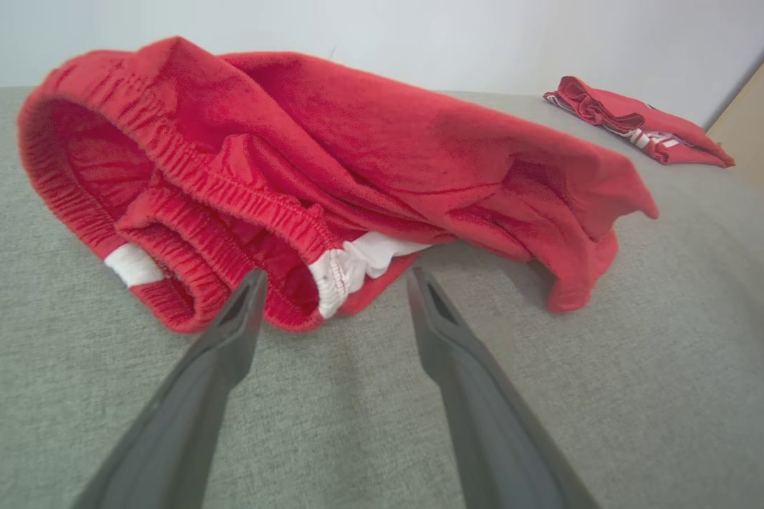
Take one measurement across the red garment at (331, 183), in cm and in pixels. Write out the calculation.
True span ≈ 24.7 cm
Edge pixels: (33, 185), (640, 181)
Span in pixels = sqrt((640 - 33)^2 + (185 - 181)^2) = 607 px
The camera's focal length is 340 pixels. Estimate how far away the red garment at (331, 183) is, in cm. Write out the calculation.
Distance from the camera = focal length * true span / span in pixels = 340 * 24.7 / 607 = 13.8 cm
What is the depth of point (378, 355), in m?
0.149
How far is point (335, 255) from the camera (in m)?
0.128
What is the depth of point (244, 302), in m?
0.093
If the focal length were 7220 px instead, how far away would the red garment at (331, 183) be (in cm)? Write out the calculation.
Distance from the camera = focal length * true span / span in pixels = 7220 * 24.7 / 607 = 293.8 cm
